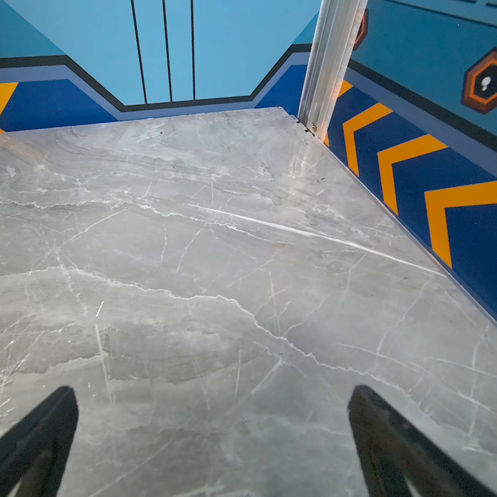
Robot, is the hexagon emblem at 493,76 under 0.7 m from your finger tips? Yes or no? yes
